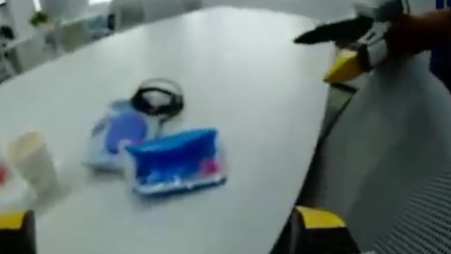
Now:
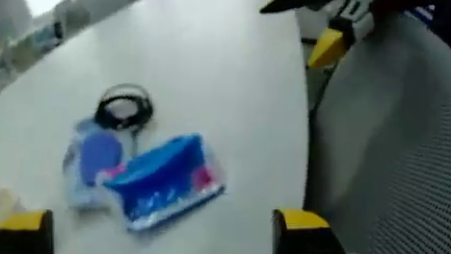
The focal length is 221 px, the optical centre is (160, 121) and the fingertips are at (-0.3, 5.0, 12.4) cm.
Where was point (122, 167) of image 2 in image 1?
[144, 142]
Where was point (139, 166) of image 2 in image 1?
[158, 143]
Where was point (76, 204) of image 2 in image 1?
[95, 163]
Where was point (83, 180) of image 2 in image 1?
[107, 147]
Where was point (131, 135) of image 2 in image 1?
[159, 121]
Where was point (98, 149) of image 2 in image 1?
[126, 125]
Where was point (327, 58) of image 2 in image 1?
[342, 76]
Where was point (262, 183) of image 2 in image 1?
[259, 184]
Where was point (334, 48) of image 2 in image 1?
[348, 67]
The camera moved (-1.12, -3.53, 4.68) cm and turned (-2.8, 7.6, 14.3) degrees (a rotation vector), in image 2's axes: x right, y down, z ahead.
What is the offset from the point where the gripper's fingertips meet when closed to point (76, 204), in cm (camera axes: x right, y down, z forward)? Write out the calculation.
Match in image 1: (95, 163)
Lens distortion: too large to triangulate
Depth by eye ≈ 27.2 cm
Right of the camera ≈ -11.5 cm
Down from the camera ≈ 11.3 cm
Offset = (right, down, depth) - fingertips = (-11.5, 11.3, 27.2) - (-0.3, 5.0, 12.4) = (-11.2, 6.3, 14.8) cm
Is that point where the fingertips would close? no
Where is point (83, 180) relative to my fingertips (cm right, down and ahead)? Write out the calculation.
Match in image 1: (107, 147)
Lens distortion: too large to triangulate
Depth by eye ≈ 30.8 cm
Right of the camera ≈ -11.4 cm
Down from the camera ≈ 8.8 cm
Offset = (right, down, depth) - fingertips = (-11.4, 8.8, 30.8) - (-0.3, 5.0, 12.4) = (-11.1, 3.8, 18.4) cm
Is that point where the fingertips would close? no
